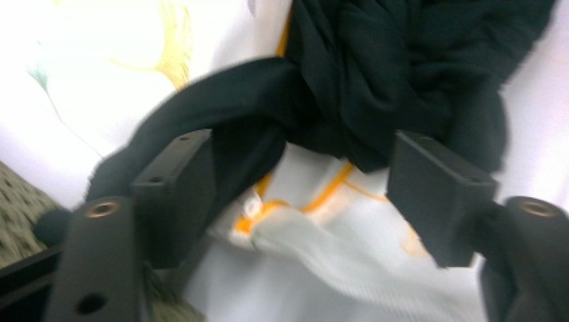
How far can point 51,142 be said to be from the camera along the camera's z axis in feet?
0.708

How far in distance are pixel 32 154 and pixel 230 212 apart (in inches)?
7.45

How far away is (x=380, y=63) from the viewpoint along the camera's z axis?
10.4 centimetres

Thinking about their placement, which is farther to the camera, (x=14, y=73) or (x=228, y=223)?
(x=14, y=73)

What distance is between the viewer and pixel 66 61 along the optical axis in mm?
249

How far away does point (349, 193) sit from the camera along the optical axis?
0.505ft

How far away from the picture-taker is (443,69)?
108 mm

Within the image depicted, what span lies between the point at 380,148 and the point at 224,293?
4.16 inches

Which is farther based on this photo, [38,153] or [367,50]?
[38,153]

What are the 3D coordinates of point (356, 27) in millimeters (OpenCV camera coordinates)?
(26, -49, 107)

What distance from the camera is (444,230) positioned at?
7.2 cm

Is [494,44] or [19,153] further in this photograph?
[19,153]

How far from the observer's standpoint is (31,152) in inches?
8.48

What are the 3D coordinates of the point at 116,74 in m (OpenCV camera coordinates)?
(-0.134, -0.069, 0.230)

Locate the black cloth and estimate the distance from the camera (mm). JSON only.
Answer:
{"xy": [376, 74], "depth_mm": 104}

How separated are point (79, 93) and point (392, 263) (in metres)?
0.256

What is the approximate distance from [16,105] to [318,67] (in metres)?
0.269

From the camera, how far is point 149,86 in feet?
0.712

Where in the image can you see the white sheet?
(336, 255)
